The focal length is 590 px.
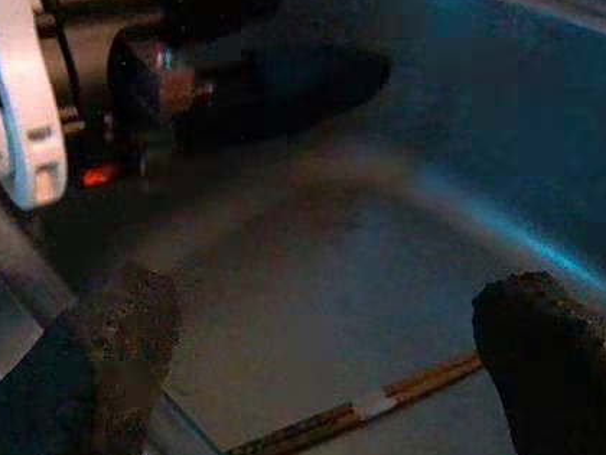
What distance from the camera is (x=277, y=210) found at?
45.3 centimetres

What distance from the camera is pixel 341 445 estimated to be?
34.0 centimetres

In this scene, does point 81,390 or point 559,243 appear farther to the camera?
point 559,243

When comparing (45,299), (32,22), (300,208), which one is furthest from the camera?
(300,208)

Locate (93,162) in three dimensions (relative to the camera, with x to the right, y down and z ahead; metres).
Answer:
(-0.059, -0.018, 0.160)

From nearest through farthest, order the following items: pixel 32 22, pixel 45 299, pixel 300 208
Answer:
pixel 32 22
pixel 45 299
pixel 300 208

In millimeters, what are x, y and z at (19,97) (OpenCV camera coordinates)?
(-63, -29, 127)

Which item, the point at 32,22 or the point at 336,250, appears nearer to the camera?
the point at 32,22

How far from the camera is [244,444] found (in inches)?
13.05

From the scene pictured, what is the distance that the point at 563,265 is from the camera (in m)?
0.433

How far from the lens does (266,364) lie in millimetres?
371

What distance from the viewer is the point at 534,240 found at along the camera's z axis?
1.446 feet

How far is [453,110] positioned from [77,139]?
346 mm

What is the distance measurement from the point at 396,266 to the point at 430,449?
140 mm

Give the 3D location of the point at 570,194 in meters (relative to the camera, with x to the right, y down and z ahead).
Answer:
(0.188, -0.023, 0.414)

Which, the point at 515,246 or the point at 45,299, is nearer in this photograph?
the point at 45,299

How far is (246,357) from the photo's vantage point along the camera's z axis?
0.373 meters

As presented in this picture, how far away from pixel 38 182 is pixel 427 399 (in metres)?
0.294

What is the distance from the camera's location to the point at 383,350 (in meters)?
0.388

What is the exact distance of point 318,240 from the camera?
44.5 centimetres

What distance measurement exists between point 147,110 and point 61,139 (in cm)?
2.3

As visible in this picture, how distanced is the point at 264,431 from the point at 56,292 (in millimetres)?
210

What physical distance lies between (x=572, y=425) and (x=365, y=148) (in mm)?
403
